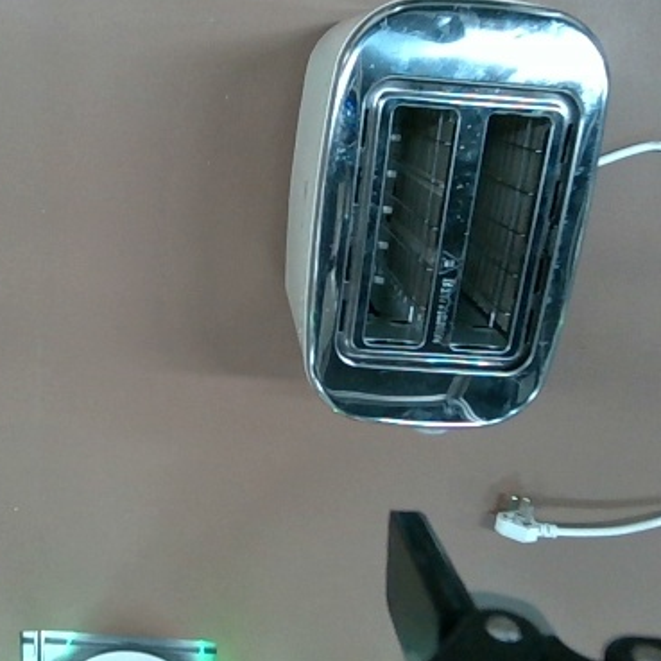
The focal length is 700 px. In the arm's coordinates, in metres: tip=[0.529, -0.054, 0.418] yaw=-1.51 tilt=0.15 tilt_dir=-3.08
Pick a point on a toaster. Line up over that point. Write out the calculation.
Toaster: pixel (446, 210)
Where the gripper would land: (216, 212)
Gap right in the image ~ 0.132 m
Gap up in the image ~ 0.032 m
Image right, in the arm's axes = (cos(yaw), sin(yaw)) = (cos(-1.51), sin(-1.51)) = (0.061, -0.998)
Image up, in the arm's axes = (-sin(yaw), cos(yaw)) = (0.998, 0.061)
Move = gap right * image right + gap up * image up = 0.132 * (0.061, -0.998) + 0.032 * (0.998, 0.061) = (0.040, -0.130) m
New position = tip + move = (0.529, -0.054) + (0.040, -0.130) = (0.569, -0.184) m
Length of the move = sqrt(0.040**2 + (-0.130)**2) = 0.136 m
Lined up before moving (within 0.02 m)? 0.136 >= 0.02, so no
